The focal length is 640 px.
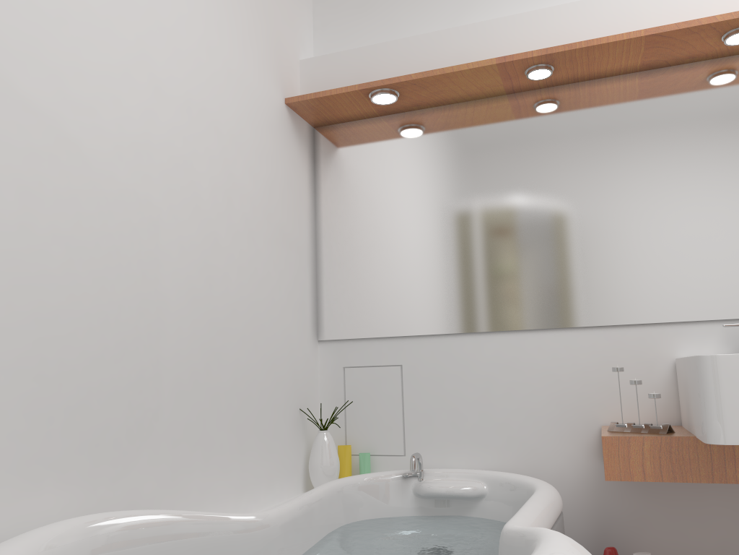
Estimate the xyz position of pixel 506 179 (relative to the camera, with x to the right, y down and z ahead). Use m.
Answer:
(0.51, -0.36, 2.37)

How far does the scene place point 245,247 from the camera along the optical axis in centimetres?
207

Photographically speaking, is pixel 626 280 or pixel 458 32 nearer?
pixel 626 280

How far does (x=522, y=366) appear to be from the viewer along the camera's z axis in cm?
227

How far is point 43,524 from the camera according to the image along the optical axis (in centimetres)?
125

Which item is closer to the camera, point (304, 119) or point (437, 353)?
point (437, 353)

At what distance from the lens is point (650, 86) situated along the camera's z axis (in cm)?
224

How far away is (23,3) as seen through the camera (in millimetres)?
1306

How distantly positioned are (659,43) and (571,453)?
138 centimetres

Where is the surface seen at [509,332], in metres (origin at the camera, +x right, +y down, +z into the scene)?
(0.50, 0.20, 2.30)

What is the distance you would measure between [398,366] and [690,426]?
1.00m

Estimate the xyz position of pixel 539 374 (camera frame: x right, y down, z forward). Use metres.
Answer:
(0.60, 0.34, 2.24)

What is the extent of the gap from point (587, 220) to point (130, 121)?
59.8 inches

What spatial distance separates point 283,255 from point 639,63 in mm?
1405

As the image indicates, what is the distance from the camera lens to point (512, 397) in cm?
226

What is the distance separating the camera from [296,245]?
2.42 metres

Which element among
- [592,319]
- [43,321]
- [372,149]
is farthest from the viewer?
[372,149]

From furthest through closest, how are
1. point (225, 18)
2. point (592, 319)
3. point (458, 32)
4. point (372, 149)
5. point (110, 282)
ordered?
point (372, 149)
point (458, 32)
point (592, 319)
point (225, 18)
point (110, 282)

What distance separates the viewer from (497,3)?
8.13 ft

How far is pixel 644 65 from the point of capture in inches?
87.0

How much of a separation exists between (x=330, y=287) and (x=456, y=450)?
0.78 metres

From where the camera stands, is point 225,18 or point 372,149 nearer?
point 225,18

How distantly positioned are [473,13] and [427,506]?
185 cm
